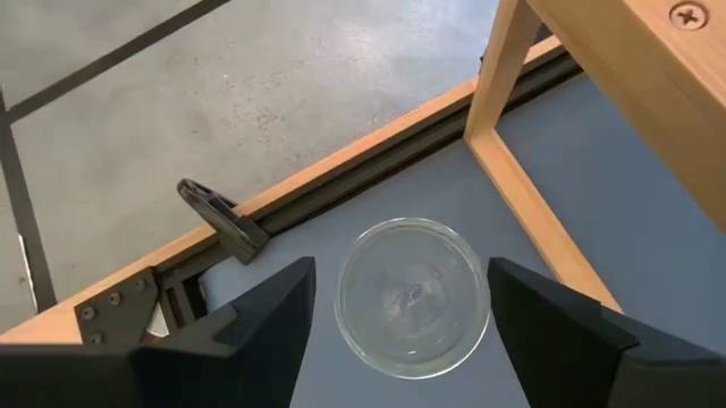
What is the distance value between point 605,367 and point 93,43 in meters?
1.451

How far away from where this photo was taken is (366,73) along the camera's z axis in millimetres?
949

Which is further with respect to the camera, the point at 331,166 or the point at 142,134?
the point at 142,134

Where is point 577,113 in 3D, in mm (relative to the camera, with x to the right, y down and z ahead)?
(150, -67, 258)

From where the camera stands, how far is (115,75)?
3.474ft

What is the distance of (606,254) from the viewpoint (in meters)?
0.234

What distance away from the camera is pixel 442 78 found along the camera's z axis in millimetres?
908

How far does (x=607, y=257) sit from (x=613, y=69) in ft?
0.545

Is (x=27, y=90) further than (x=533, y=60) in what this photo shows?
Yes

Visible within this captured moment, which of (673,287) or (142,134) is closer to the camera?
(673,287)

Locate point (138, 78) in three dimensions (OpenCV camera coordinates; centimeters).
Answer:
(-65.3, -37.2, 104.5)

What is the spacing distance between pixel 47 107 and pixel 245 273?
4.026 feet

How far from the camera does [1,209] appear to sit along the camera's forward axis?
3.325 ft

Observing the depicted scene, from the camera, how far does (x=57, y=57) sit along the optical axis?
110.8 centimetres

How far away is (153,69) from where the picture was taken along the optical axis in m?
1.045

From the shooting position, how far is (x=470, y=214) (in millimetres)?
251

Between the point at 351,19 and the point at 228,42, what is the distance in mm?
352
